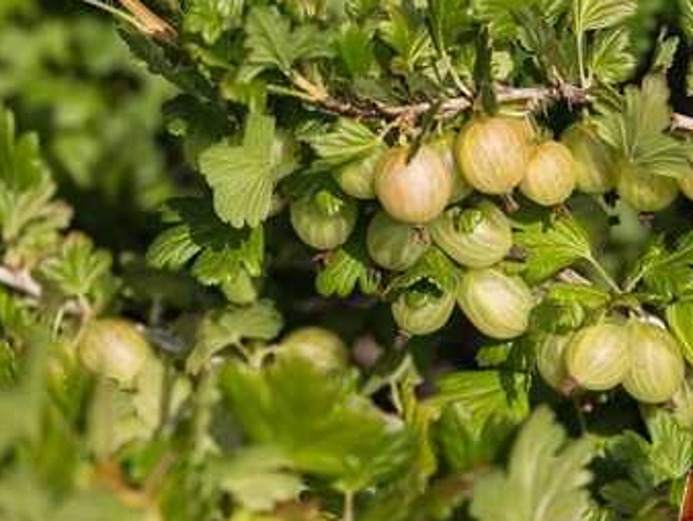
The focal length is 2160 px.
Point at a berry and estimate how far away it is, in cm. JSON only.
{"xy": [474, 234], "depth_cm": 53.2}
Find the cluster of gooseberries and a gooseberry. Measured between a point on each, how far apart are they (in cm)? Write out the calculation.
Cluster of gooseberries: at (544, 177), depth: about 52.2 cm
Gooseberry: at (413, 183), depth: about 50.6 cm
Difference in the image plane: about 3.1 cm
Depth difference = 52.2 - 50.6 = 1.6 cm
Distance = sqrt(difference in the image plane^2 + depth difference^2) = sqrt(3.1^2 + 1.6^2) = 3.5 cm
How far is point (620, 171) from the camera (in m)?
0.536
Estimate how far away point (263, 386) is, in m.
0.469
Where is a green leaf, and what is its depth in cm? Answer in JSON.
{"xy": [316, 421], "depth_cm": 46.3}
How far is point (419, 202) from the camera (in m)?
0.509
